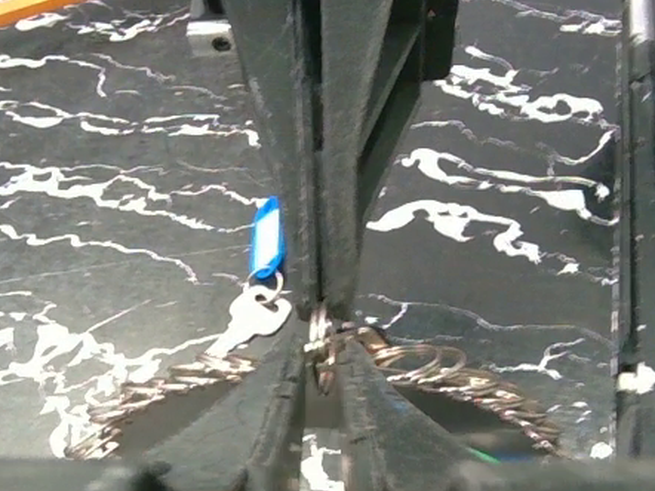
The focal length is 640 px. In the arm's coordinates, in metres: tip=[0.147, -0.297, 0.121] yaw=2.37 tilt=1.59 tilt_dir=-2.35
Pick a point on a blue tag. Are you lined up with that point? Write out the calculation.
Blue tag: at (268, 255)
Going straight down, the gripper lands at: (319, 349)
Error right in the image: about -0.031 m
Error up in the image: about 0.121 m
Image right, in the arm's axes = (cos(yaw), sin(yaw)) = (cos(2.37), sin(2.37)) = (-0.717, 0.697)
Image up, in the arm's axes = (-sin(yaw), cos(yaw)) = (-0.697, -0.717)
Move = error right * image right + error up * image up = -0.031 * (-0.717, 0.697) + 0.121 * (-0.697, -0.717) = (-0.062, -0.108) m
Goal = tip + move = (0.147, -0.297) + (-0.062, -0.108) = (0.085, -0.405) m
Distance to move = sqrt((-0.062)^2 + (-0.108)^2) = 0.125 m
Lined up (within 0.02 m)? 0.125 >= 0.02, so no
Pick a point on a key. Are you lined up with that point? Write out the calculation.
Key: at (260, 310)
Going straight down, the gripper lands at: (319, 349)
Error right in the image: about -0.035 m
Error up in the image: about 0.093 m
Image right, in the arm's axes = (cos(yaw), sin(yaw)) = (cos(2.37), sin(2.37)) = (-0.717, 0.697)
Image up, in the arm's axes = (-sin(yaw), cos(yaw)) = (-0.697, -0.717)
Move = error right * image right + error up * image up = -0.035 * (-0.717, 0.697) + 0.093 * (-0.697, -0.717) = (-0.040, -0.091) m
Goal = tip + move = (0.147, -0.297) + (-0.040, -0.091) = (0.107, -0.388) m
Distance to move = sqrt((-0.040)^2 + (-0.091)^2) = 0.099 m
Lined up (within 0.02 m)? 0.099 >= 0.02, so no
